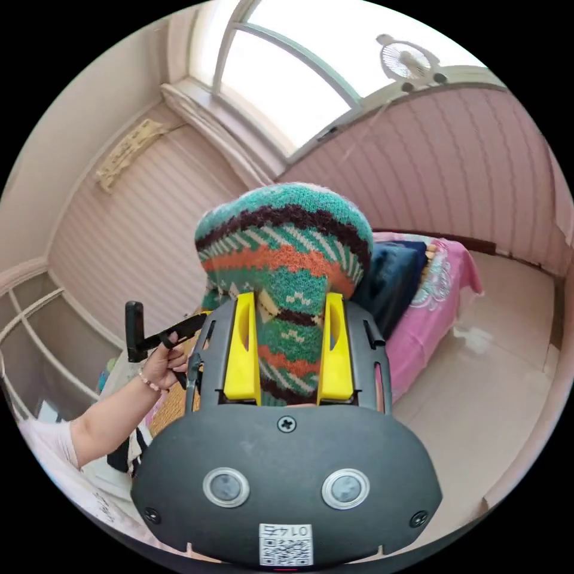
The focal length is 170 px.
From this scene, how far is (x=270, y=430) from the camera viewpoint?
0.041m

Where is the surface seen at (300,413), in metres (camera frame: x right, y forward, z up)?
(0.004, 0.046, -0.038)

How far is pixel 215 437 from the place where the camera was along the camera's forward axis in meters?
0.038

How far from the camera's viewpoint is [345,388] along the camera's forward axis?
2.30 inches

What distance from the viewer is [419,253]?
31.6 cm

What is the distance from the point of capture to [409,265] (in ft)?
0.991

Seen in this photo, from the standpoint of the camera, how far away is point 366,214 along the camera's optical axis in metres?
1.180

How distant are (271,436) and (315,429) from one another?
0.53 inches

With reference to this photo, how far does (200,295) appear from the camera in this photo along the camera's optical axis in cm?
196.4

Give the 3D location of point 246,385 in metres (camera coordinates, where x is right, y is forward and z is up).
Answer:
(-0.017, 0.060, -0.037)

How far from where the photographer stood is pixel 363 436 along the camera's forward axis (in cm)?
3.8

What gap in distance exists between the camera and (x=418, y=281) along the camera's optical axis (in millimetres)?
339

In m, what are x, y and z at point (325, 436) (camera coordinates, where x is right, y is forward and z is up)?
(0.011, 0.039, -0.043)
